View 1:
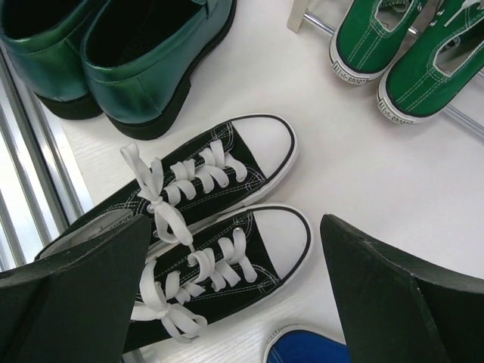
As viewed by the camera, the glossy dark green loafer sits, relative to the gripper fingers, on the left.
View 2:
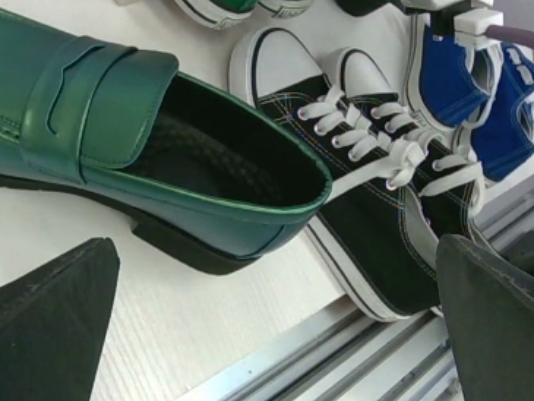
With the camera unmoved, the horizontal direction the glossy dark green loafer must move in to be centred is right.
